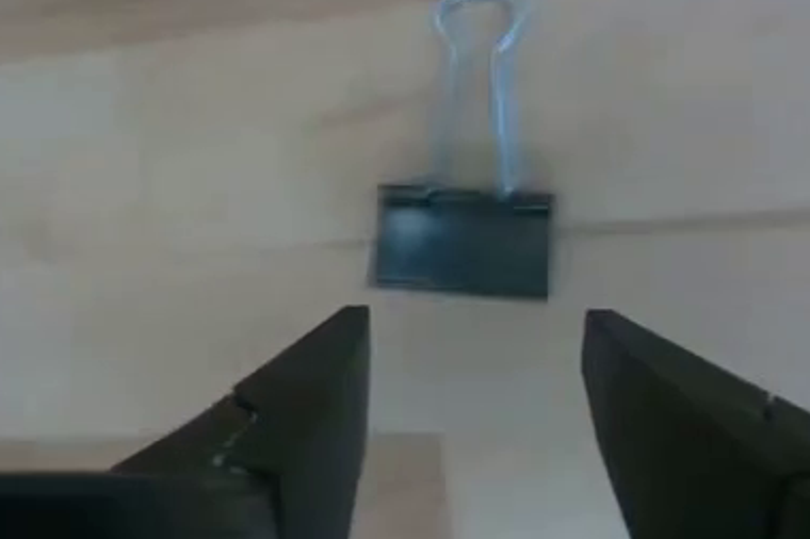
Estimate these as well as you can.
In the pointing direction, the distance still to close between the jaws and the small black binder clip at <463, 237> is 2.6 cm.
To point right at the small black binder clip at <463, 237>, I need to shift 0.1 cm to the left and 0.5 cm up.
